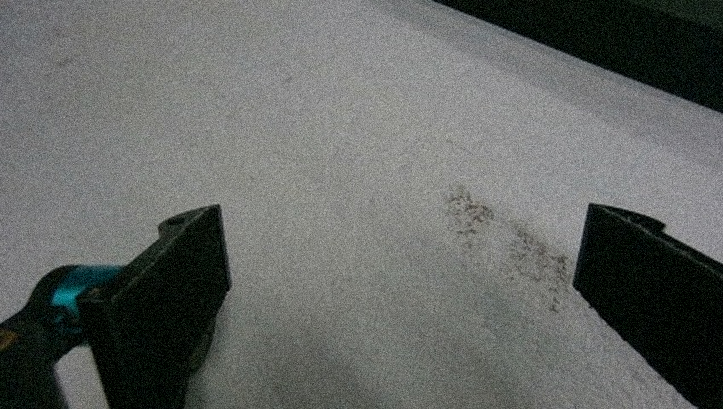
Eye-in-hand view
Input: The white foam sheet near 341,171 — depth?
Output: 151 millimetres
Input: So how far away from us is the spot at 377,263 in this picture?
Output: 130 millimetres
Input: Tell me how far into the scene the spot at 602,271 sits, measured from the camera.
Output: 84 millimetres
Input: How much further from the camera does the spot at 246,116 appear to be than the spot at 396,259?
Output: 40 millimetres
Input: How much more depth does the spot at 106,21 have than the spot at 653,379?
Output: 112 millimetres
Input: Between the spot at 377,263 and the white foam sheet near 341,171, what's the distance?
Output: 42 millimetres
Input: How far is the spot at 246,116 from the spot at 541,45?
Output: 148 millimetres
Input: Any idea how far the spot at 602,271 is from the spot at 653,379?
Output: 50 millimetres
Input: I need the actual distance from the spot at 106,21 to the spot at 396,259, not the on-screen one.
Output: 225 millimetres
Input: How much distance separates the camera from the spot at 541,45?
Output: 182 millimetres
